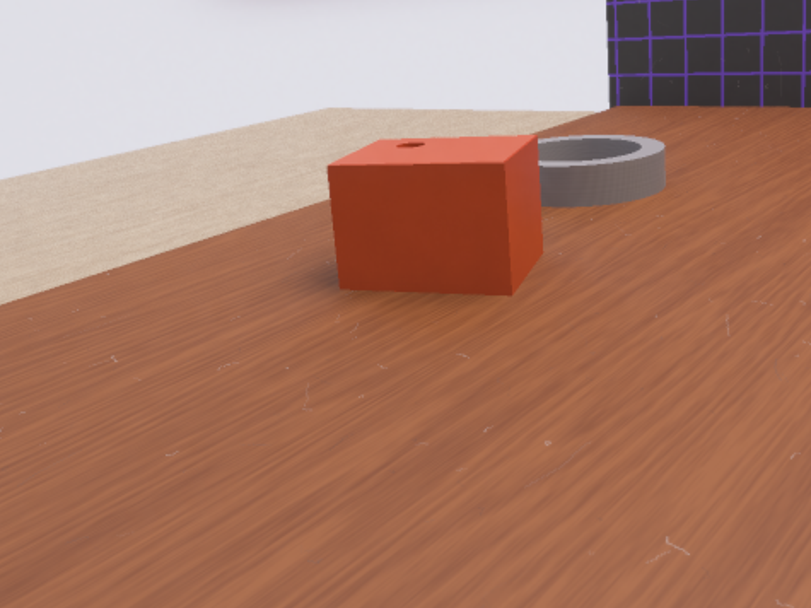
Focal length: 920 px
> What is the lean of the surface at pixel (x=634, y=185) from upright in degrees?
0
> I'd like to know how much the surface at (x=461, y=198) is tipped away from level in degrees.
90
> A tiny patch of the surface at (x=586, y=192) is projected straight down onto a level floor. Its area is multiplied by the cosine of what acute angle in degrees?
90
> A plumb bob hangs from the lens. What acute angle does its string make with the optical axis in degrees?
71
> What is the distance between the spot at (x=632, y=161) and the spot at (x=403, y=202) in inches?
7.3
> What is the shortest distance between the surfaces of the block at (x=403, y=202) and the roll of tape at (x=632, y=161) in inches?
3.6
